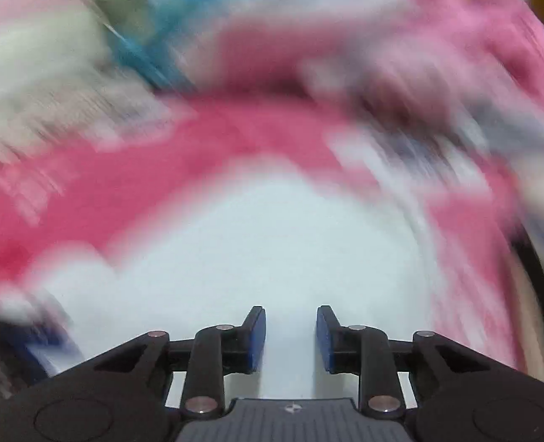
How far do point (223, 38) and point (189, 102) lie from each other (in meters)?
0.16

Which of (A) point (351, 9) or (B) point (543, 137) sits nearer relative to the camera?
(B) point (543, 137)

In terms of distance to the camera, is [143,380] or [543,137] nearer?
[143,380]

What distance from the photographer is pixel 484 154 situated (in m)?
0.42

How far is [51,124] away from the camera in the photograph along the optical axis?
577 mm

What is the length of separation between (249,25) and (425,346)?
0.64 metres

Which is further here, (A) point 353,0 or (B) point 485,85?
(A) point 353,0

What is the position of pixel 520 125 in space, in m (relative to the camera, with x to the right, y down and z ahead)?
(0.426, -0.176, 0.401)

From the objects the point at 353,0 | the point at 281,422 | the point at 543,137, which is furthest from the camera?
the point at 353,0

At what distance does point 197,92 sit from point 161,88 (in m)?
0.14

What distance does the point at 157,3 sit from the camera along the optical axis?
64.8 centimetres

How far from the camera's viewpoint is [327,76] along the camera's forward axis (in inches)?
20.71

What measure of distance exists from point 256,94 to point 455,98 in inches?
16.66

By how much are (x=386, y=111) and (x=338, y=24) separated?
0.22 metres

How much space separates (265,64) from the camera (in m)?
0.60

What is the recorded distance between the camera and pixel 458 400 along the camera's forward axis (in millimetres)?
50

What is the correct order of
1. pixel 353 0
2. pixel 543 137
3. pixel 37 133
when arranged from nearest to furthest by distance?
pixel 543 137
pixel 353 0
pixel 37 133

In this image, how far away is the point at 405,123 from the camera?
18.71 inches

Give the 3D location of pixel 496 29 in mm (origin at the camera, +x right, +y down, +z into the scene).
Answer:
(544, -497, 523)

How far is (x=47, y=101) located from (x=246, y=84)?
1.633ft

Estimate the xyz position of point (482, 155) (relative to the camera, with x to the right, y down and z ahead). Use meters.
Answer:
(0.337, -0.112, 0.420)

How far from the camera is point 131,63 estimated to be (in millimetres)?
759

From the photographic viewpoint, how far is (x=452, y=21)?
53.3 centimetres
